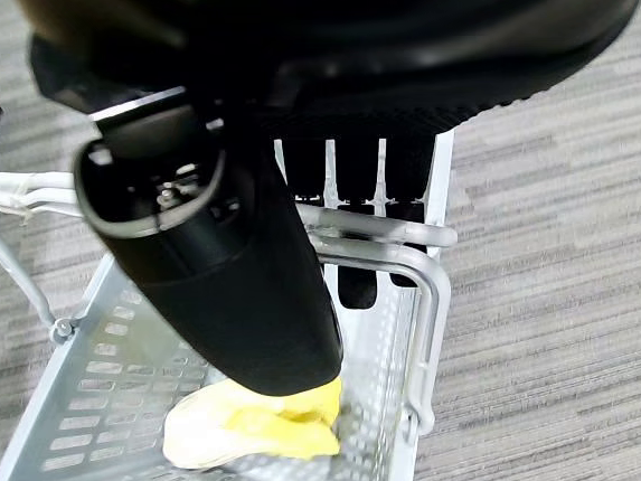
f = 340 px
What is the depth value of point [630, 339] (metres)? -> 0.538m
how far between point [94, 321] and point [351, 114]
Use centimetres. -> 29.2cm
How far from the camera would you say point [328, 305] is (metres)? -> 0.083m
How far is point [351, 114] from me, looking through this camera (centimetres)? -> 6.2cm
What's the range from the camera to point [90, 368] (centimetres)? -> 26.9cm
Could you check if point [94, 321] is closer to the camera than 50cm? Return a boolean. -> true
